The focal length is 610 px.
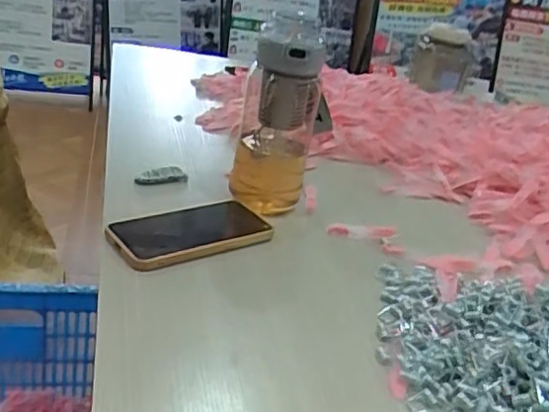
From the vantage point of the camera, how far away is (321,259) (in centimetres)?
59.9

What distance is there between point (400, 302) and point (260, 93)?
26.4cm

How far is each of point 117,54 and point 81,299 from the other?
0.461 metres

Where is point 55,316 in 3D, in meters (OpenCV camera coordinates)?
(-0.375, 0.190, 1.046)

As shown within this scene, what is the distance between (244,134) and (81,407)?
71.2cm

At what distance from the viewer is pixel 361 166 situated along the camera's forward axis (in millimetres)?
857

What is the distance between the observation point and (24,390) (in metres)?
1.099

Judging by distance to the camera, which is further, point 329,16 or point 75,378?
point 329,16

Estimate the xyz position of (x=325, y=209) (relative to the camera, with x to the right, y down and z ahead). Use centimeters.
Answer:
(5.8, 0.5, 70.1)

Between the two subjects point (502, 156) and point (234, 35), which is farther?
point (234, 35)

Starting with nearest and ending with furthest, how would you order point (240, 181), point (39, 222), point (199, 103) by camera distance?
point (240, 181) < point (199, 103) < point (39, 222)

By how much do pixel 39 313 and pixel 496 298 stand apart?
31.43 inches

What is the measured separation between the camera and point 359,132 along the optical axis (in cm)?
88.5

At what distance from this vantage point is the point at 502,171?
829 millimetres

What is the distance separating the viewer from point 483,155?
2.806 ft

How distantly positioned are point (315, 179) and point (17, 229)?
0.982 meters

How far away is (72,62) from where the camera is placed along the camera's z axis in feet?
8.708

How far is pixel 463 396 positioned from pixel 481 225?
32.4 cm

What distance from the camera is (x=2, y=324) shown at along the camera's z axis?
40.87 inches

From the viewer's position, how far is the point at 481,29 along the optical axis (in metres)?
2.630

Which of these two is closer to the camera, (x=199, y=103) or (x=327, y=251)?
(x=327, y=251)

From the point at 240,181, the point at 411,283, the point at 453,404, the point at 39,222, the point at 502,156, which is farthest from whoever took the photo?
the point at 39,222

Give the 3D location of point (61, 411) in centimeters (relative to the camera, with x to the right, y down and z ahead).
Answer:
(-37.8, 36.5, 108.2)
